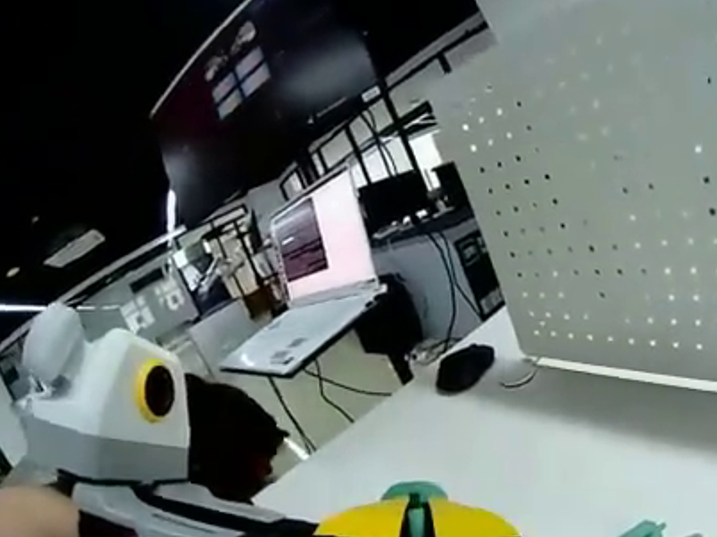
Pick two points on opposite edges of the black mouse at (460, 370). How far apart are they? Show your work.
Actual size ≈ 9.5 cm
Opposite edges: (436, 383), (495, 353)
Size in pixels = √((495 − 436)² + (383 − 353)²) = 66 px
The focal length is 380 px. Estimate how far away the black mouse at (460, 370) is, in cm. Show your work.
Depth = focal length × actual size ÷ size in pixels = 380 × 9.5 ÷ 66 = 54.7 cm
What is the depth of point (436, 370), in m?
0.58
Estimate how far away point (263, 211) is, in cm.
471.8
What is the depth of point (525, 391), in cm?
43.8
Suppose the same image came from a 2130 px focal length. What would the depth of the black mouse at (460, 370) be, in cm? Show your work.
Depth = focal length × actual size ÷ size in pixels = 2130 × 9.5 ÷ 66 = 306.6 cm
